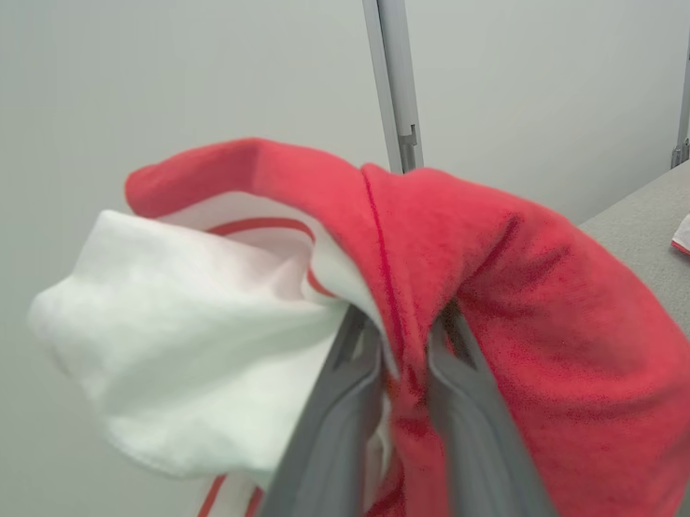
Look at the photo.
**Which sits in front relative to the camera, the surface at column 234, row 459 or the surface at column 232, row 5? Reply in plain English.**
The surface at column 234, row 459, it seems.

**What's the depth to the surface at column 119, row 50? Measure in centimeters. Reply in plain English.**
Somewhere near 51.4 cm.

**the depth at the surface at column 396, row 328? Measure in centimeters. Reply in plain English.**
Looks like 8.6 cm.

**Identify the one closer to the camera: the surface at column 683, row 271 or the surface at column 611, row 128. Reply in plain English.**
The surface at column 683, row 271, I think.

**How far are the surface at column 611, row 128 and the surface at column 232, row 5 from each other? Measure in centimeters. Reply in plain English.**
It comes to 97.6 cm.

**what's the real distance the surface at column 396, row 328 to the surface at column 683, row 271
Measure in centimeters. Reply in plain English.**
I'd say 50.9 cm.

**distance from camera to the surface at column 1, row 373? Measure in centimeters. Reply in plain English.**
That's 52.8 cm.

